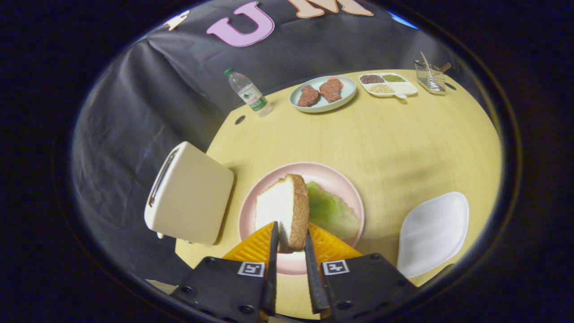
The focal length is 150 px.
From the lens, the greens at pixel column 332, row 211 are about 7.8 in away.
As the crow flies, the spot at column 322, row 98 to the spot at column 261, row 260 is 17.1 in.
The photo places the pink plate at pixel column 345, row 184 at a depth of 8.4 in.
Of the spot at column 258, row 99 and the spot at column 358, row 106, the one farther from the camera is the spot at column 258, row 99.
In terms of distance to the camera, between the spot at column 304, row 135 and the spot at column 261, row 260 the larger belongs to the spot at column 304, row 135.
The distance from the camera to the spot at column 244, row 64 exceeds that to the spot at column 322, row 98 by 4.1 in.
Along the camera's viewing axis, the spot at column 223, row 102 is 26.1 in out.
